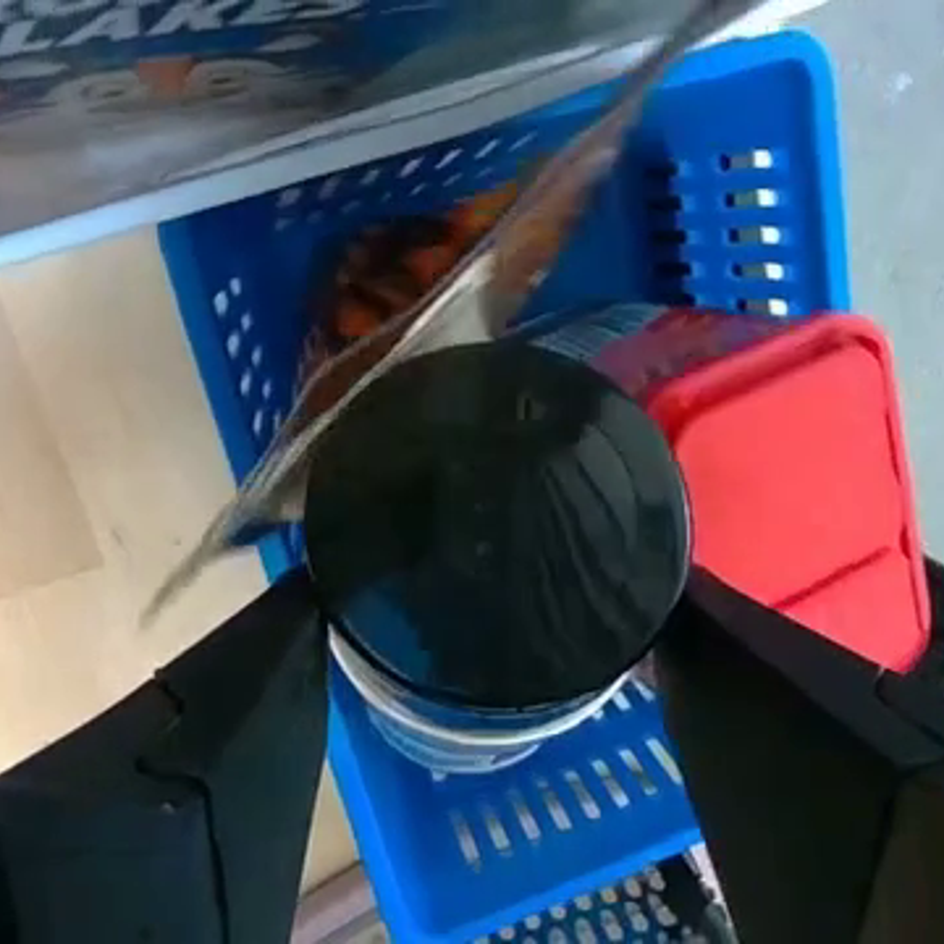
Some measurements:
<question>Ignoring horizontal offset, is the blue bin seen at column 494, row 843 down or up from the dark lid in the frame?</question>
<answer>Down.</answer>
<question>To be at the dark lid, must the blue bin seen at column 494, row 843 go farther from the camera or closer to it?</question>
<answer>Closer.</answer>
